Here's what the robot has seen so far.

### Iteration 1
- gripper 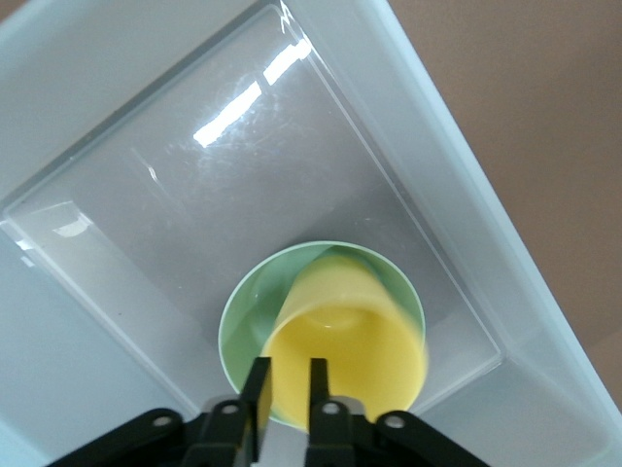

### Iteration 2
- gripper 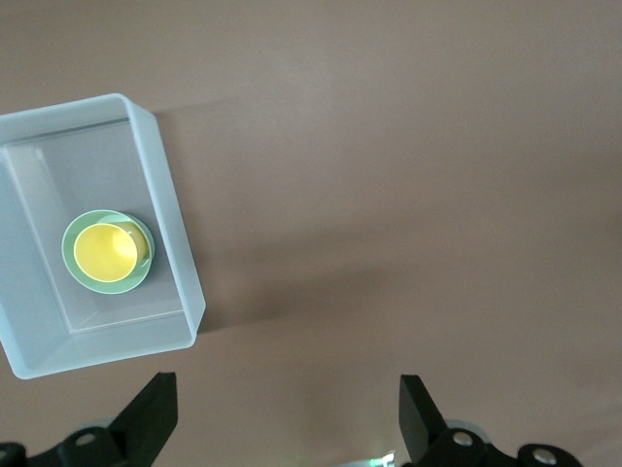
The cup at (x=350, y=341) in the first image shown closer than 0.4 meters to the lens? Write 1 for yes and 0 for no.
1

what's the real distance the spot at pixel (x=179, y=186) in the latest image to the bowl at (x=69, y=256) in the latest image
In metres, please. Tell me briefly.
About 0.175 meters, straight-line.

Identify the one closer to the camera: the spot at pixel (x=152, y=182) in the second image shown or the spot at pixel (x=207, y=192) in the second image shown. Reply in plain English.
The spot at pixel (x=152, y=182) in the second image shown, it seems.

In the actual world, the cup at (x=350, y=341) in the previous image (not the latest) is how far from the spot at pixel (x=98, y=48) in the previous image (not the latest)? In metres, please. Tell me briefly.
Roughly 0.203 meters.

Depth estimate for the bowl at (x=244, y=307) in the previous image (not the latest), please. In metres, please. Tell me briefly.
Roughly 0.249 meters.

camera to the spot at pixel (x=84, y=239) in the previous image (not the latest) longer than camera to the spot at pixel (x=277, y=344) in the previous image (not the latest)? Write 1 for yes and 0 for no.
1

